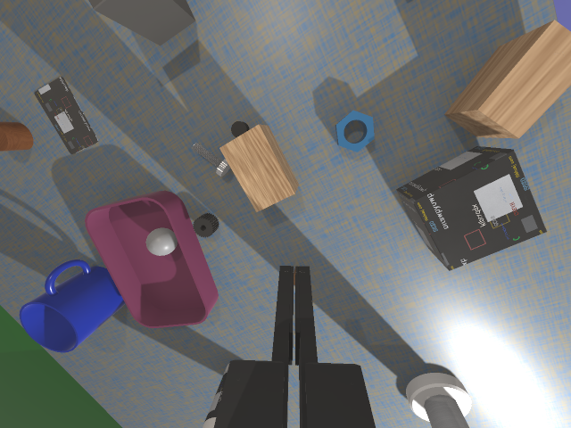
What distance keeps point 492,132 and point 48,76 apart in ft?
1.714

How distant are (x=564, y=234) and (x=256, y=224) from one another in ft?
1.239

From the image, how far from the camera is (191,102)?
0.288 meters

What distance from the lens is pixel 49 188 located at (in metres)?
0.360

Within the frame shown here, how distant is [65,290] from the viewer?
0.340 m

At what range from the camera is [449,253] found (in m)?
0.249

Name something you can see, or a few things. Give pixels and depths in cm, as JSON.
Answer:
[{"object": "box", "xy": [473, 206], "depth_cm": 23.0}, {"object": "cap", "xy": [239, 128], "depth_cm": 27.9}, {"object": "bolt", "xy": [211, 157], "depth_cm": 29.1}, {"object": "nut", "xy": [367, 131], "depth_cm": 25.3}, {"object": "ball", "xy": [161, 242], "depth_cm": 31.7}, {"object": "gear", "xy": [207, 221], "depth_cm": 31.7}]

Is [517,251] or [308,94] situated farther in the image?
[517,251]

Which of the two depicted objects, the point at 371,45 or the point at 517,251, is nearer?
the point at 371,45

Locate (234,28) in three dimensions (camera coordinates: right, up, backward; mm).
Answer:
(-56, 205, -256)

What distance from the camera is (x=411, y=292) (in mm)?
331

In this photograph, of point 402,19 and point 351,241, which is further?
point 351,241

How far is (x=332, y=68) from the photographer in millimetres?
255

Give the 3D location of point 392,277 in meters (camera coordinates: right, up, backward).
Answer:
(0.150, -0.090, -0.328)

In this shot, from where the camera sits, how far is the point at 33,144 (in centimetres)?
33.9

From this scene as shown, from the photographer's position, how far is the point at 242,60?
265 millimetres

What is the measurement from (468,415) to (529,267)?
11.30 inches

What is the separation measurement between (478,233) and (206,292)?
0.349 m
